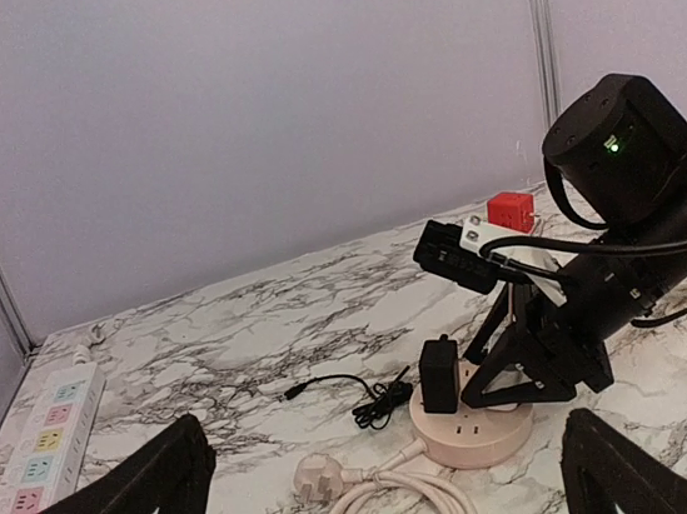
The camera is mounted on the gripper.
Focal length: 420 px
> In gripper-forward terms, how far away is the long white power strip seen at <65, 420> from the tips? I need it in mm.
144mm
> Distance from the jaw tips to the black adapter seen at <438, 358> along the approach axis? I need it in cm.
17.1cm
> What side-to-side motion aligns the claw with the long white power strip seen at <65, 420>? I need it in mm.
left 329mm
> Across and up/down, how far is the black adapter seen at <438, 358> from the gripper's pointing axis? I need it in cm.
right 4.1cm, down 13.1cm
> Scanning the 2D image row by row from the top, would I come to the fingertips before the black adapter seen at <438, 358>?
no
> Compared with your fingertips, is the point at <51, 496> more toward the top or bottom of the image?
bottom
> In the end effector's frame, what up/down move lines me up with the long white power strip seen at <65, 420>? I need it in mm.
down 235mm
